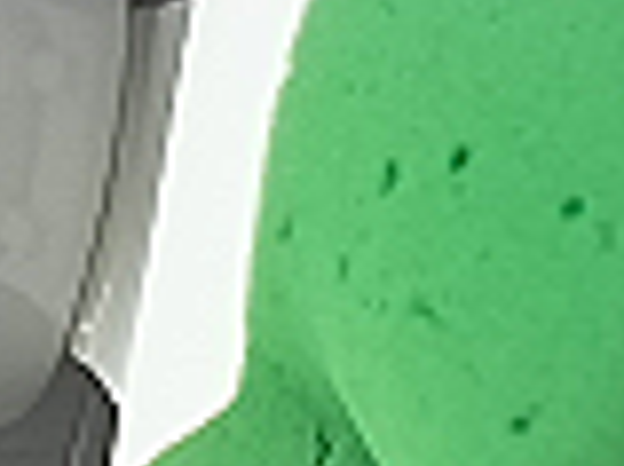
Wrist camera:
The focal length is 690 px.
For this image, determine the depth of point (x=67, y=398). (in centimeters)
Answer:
62.1 centimeters
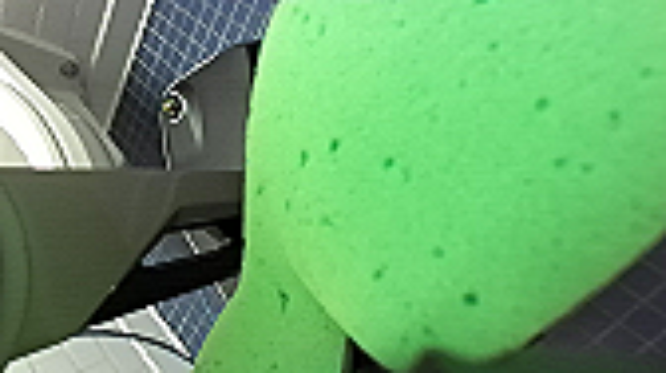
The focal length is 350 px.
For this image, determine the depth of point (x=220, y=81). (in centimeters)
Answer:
58.1 centimeters
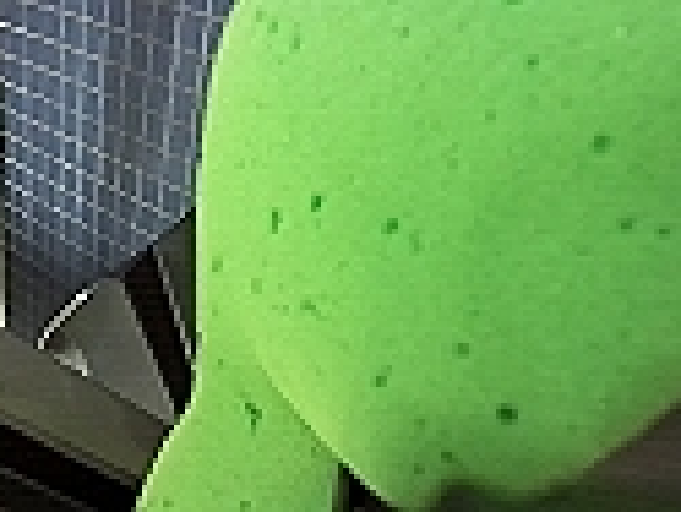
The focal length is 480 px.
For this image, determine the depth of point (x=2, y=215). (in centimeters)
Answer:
103.1 centimeters
